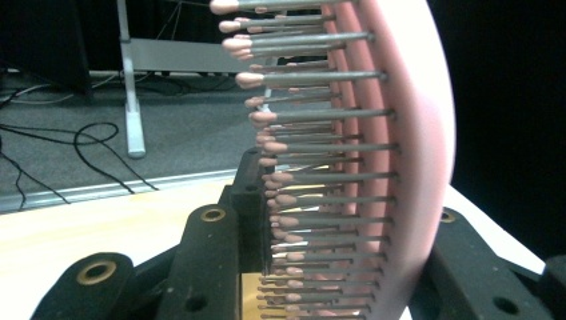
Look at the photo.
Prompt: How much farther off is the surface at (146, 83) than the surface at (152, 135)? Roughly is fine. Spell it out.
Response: thirty-seven centimetres

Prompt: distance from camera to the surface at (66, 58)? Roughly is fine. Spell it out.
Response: one hundred twenty-six centimetres

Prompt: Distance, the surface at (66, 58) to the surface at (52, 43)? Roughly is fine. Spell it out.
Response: seven centimetres

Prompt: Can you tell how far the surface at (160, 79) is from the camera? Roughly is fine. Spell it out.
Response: one hundred eighty-eight centimetres

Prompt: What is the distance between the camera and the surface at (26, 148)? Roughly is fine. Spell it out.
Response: one hundred nineteen centimetres

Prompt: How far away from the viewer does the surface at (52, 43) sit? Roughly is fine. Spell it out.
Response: one hundred twenty-four centimetres

